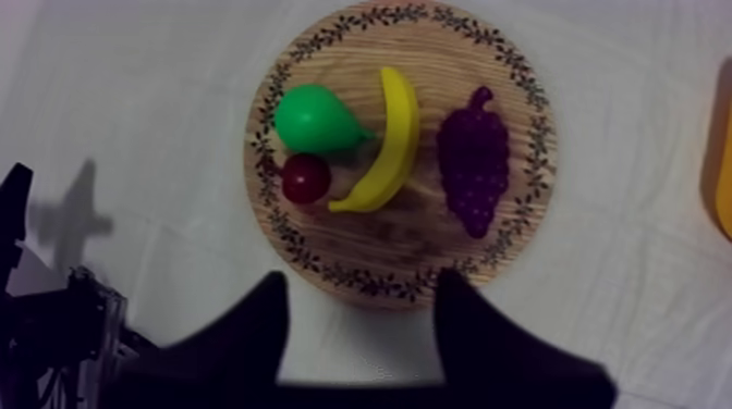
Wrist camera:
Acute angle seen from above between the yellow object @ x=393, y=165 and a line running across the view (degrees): 68
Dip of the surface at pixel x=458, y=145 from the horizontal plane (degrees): 23
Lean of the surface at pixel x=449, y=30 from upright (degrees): 83
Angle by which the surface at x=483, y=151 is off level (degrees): 8
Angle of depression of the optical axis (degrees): 81
